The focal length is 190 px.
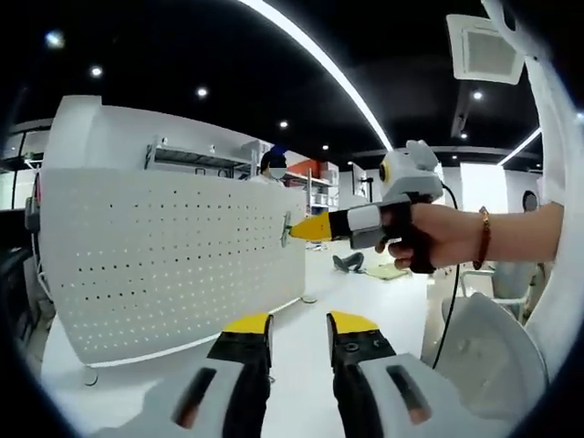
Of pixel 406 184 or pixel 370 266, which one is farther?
pixel 370 266

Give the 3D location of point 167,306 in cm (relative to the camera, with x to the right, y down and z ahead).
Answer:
(-25.3, 16.2, 29.2)

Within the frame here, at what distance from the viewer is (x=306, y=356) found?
0.334 m

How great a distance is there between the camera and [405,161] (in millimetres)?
185

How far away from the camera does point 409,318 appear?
1.435 ft

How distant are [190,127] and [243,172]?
50.29 inches

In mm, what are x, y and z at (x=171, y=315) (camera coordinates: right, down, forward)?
(-252, 184, 295)

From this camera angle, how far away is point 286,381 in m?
0.256

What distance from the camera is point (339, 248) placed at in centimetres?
160.6

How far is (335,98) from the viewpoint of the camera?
2.722 meters

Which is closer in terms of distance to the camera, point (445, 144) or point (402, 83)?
point (402, 83)

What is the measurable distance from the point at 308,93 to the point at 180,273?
3.211 meters

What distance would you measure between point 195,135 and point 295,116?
190.9cm

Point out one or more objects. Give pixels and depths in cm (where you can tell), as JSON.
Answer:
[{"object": "white pegboard", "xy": [169, 261], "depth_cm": 30.3}, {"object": "white tabletop", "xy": [301, 401]}]

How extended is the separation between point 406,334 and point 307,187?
156.32 inches

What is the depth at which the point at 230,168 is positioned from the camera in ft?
10.006

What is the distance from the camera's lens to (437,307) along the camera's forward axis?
154.9 cm

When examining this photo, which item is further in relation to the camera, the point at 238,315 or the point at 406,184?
the point at 238,315
